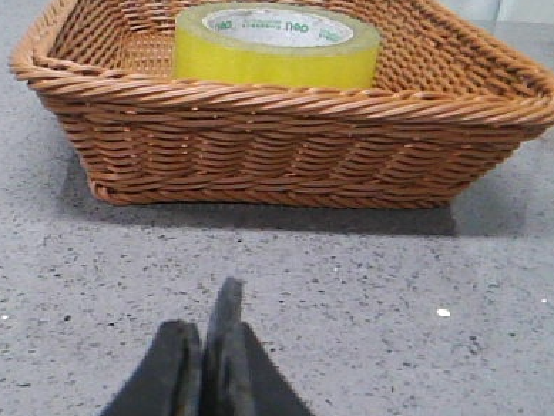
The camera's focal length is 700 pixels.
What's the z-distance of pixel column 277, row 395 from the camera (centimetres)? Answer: 9.1
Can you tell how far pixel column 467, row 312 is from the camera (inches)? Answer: 10.6
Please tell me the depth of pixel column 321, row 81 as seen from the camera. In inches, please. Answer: 13.4
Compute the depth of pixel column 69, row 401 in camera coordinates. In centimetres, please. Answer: 20.2
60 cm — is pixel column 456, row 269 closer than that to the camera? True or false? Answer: true
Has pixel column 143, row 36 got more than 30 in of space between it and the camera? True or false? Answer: false
